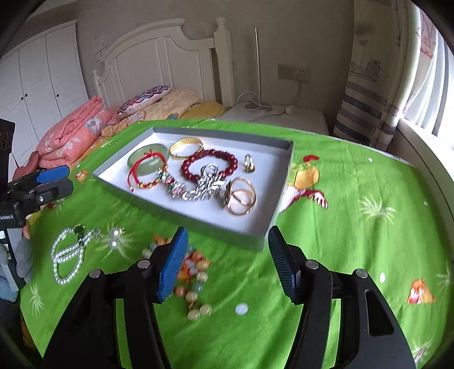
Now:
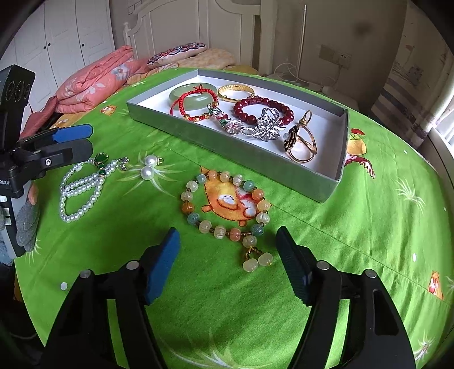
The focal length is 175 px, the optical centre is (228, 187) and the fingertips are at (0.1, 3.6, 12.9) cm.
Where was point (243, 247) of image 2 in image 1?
[187, 302]
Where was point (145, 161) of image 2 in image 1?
[111, 232]
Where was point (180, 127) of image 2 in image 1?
[135, 199]
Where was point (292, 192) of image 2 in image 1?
[232, 246]
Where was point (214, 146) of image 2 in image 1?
[163, 214]
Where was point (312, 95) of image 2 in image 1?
[256, 135]
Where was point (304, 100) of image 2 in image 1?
[250, 141]
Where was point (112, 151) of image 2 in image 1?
[86, 222]
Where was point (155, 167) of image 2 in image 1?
[120, 237]
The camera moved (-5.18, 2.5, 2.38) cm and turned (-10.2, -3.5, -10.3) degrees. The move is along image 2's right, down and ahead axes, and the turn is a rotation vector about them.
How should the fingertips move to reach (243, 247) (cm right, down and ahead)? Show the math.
In image 1: (187, 302)
Lens distortion: too large to triangulate
Depth by eye ≈ 12.0 cm
Right of the camera ≈ 1.1 cm
Down from the camera ≈ 4.3 cm
From the fingertips = (right, down, depth) − fingertips = (1.1, 4.3, 12.0) − (0.1, 3.6, 12.9) = (1.0, 0.7, -0.9) cm
Between the fingers? yes
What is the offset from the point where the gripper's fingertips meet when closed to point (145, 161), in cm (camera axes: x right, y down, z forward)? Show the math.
In image 1: (111, 232)
Lens distortion: too large to triangulate
Depth by eye ≈ 16.3 cm
Right of the camera ≈ -8.5 cm
Down from the camera ≈ -2.7 cm
From the fingertips = (right, down, depth) − fingertips = (-8.5, -2.7, 16.3) − (0.1, 3.6, 12.9) = (-8.6, -6.3, 3.4) cm
Between the fingers? no
